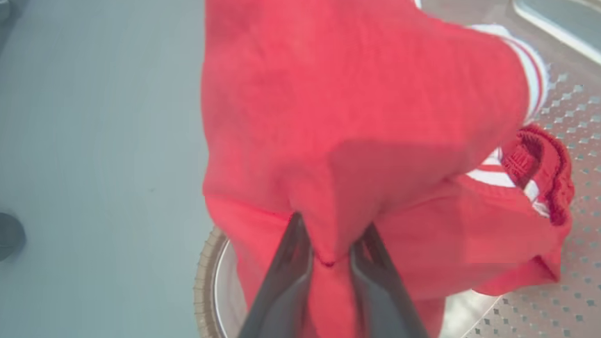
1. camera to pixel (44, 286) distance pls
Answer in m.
0.471
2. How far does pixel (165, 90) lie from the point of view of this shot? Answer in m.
0.433
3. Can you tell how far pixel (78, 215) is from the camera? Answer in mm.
460
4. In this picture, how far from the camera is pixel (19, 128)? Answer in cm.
49.9
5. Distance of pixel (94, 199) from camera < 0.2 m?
No.
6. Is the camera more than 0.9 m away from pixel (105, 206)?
No.
